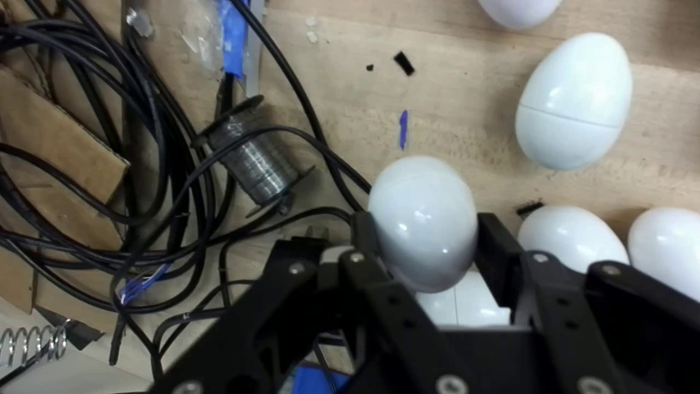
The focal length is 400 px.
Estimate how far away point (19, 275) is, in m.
0.364
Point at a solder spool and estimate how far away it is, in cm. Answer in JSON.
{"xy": [258, 166], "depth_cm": 23.7}
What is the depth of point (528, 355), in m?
0.088
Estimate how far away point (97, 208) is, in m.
0.286
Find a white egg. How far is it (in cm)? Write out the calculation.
Pixel: (421, 201)
Edge pixels: (406, 158), (445, 289)
Span in pixels = sqrt((445 - 406)^2 + (289 - 158)^2) = 137 px
Actual span ≈ 5.2 cm
Distance from the camera = focal length * actual span / span in pixels = 400 * 5.2 / 137 = 15.2 cm
